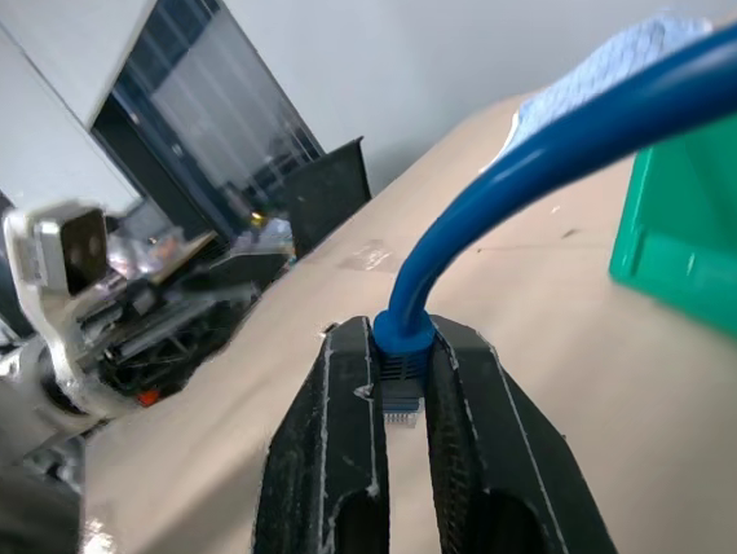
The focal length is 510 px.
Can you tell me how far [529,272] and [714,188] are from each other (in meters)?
0.12

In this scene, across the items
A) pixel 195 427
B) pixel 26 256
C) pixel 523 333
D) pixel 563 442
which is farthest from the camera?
pixel 195 427

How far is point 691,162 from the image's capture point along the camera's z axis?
0.23 meters

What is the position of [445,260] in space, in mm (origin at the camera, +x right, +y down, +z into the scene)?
(10, -2, 67)

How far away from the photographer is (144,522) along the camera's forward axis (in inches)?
14.40

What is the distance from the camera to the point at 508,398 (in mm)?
70

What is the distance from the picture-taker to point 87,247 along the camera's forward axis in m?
0.24

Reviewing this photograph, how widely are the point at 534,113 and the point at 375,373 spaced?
55.1 centimetres

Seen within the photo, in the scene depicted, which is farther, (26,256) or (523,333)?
(523,333)

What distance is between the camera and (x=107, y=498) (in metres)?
0.44

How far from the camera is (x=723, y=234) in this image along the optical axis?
0.24 meters

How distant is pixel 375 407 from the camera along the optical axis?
68 millimetres

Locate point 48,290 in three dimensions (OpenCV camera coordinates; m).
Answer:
(-0.154, 0.007, 0.237)

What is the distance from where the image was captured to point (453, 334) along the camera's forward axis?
0.09 m

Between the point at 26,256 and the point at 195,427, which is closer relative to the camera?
the point at 26,256

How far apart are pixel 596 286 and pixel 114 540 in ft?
1.25

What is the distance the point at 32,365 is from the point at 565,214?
1.171 ft

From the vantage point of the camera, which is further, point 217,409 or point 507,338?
point 217,409

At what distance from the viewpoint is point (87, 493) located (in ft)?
1.53

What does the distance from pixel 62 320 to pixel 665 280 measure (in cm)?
28.3

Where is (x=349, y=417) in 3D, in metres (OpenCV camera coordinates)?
(-0.002, 0.018, 0.066)

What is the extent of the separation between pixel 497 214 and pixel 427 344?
0.03 m

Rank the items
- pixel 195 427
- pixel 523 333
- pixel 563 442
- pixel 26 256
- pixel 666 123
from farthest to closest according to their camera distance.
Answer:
pixel 195 427, pixel 523 333, pixel 26 256, pixel 563 442, pixel 666 123
